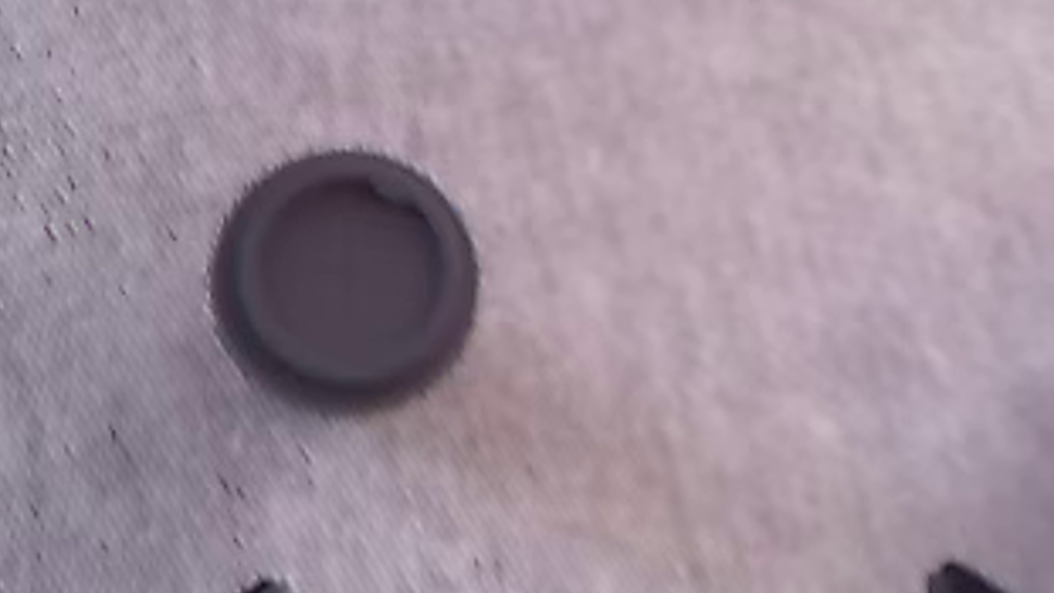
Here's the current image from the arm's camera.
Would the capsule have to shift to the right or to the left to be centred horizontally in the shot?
right
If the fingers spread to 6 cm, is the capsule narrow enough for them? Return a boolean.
true
